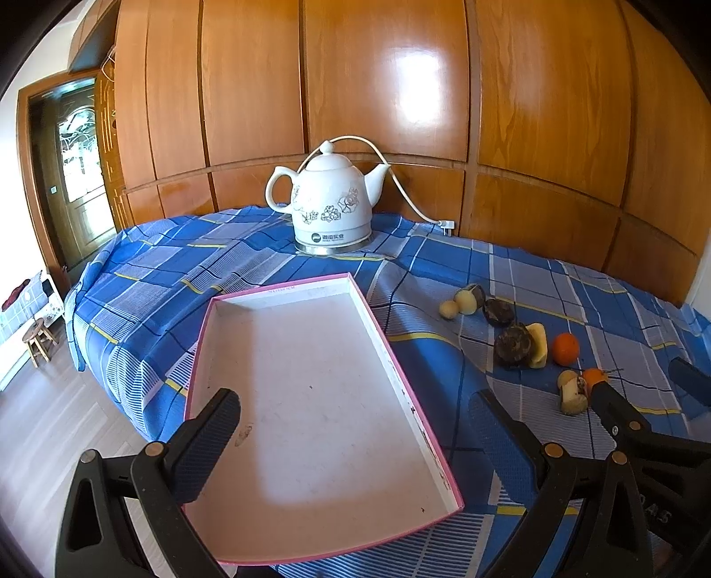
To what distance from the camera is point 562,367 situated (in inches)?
9.99

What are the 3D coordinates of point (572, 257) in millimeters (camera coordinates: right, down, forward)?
(507, -122, 474)

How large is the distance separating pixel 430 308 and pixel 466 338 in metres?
0.063

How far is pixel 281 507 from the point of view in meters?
0.156

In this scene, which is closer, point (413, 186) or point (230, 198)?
point (413, 186)

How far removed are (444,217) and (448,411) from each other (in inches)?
18.82

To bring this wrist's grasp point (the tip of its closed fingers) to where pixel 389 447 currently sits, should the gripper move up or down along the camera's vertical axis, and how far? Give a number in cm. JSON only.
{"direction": "down", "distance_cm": 7.4}

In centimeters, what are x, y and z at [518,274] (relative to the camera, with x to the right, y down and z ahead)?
(29.6, -6.4, 42.3)

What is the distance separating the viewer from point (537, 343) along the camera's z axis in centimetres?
25.0

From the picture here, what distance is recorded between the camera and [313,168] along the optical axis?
1.401 feet

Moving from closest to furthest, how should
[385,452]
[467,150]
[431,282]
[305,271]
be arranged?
[385,452] → [431,282] → [305,271] → [467,150]

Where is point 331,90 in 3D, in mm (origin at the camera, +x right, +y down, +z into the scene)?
(-49, -498, 473)

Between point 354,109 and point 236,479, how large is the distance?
66.6 centimetres

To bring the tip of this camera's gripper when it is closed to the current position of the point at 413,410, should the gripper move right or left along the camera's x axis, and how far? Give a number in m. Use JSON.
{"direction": "right", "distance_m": 0.048}

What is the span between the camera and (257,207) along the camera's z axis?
734 millimetres

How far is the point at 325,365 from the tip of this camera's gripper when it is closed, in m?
0.143

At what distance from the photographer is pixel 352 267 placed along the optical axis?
42.5 cm

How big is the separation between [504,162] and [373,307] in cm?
42.4

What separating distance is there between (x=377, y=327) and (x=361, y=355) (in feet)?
0.113

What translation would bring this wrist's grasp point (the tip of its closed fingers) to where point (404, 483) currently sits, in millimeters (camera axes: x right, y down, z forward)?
(38, 93, 40)

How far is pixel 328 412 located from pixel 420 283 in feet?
0.778

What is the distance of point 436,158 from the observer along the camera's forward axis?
19.67 inches

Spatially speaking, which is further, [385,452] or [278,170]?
[278,170]

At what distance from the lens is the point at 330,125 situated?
528mm

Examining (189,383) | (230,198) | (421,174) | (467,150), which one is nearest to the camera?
(189,383)

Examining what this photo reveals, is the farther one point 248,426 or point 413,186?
point 413,186

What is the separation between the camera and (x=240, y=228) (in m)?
0.629
